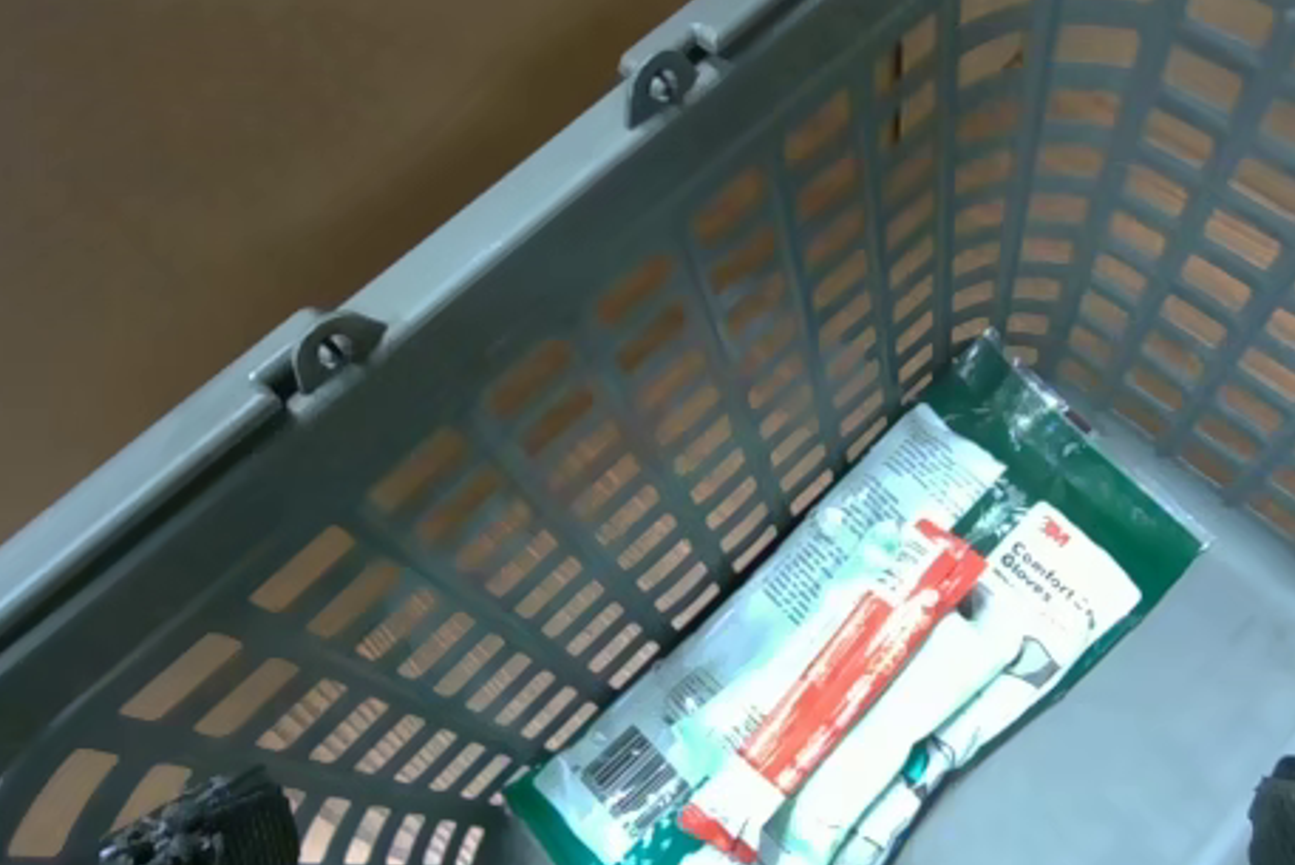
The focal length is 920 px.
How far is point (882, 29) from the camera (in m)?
0.24
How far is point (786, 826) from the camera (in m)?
0.36
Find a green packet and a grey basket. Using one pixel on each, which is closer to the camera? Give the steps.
Green packet: pixel (984, 463), depth ≈ 41.0 cm
Grey basket: pixel (1293, 205), depth ≈ 27.9 cm
Compare the depths: 27.9 < 41.0
Answer: grey basket
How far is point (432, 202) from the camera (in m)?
0.33
